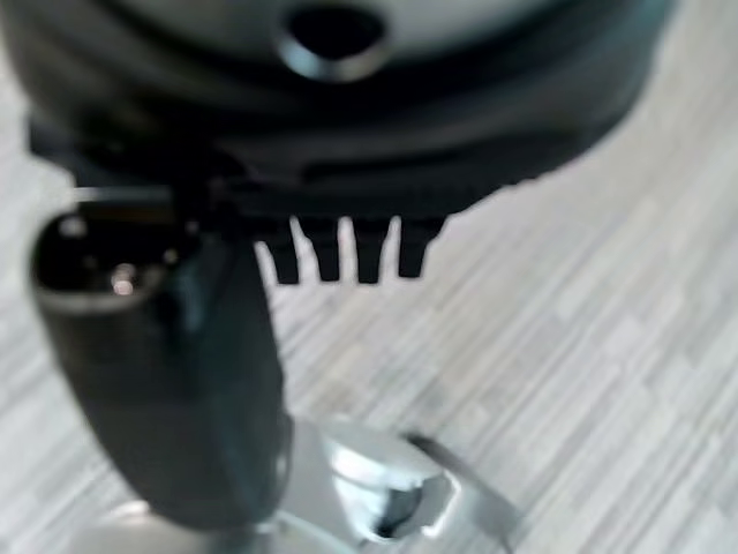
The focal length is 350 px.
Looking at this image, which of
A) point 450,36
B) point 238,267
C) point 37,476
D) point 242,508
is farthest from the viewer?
point 37,476

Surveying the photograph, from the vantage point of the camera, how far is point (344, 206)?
0.064 meters

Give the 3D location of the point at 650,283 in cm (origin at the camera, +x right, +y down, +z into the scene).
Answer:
(60.4, -1.2, 74.4)

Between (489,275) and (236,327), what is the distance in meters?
0.709

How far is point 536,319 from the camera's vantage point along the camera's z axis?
2.324 feet

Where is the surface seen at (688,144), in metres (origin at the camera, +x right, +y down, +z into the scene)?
(0.757, -0.340, 0.815)

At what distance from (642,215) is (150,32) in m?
0.979

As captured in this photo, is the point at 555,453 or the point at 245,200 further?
the point at 555,453

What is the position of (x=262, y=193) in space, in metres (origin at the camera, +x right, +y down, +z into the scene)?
(-0.018, -0.016, 0.060)

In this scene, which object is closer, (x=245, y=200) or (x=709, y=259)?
(x=245, y=200)

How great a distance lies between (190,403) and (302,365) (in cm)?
60.3

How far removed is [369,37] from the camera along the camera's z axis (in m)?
0.043

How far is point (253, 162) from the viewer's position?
0.053 meters

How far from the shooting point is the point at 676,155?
80.8 centimetres

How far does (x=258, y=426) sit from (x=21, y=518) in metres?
0.852

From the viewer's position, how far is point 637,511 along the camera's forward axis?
657 mm

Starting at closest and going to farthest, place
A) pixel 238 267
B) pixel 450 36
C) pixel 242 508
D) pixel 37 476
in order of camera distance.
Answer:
pixel 450 36
pixel 238 267
pixel 242 508
pixel 37 476

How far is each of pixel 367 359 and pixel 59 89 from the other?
0.635 m

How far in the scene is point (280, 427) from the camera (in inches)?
4.10

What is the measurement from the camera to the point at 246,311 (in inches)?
2.71

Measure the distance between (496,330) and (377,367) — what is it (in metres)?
0.250

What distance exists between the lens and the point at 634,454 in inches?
26.65
